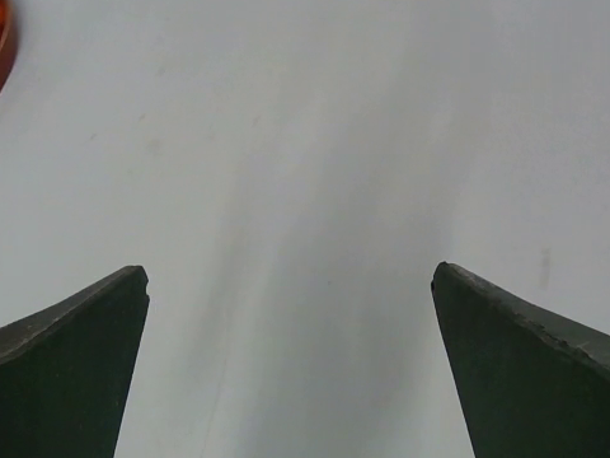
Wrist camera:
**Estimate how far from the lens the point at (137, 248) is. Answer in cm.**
37.8 centimeters

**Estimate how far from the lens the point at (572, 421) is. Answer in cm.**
7.9 centimeters

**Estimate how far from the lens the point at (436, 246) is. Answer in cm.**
34.0 centimeters

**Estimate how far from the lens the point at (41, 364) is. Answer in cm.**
8.9 centimeters

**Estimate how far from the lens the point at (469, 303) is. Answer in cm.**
12.3 centimeters

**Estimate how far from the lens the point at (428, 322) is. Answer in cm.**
32.1 centimeters

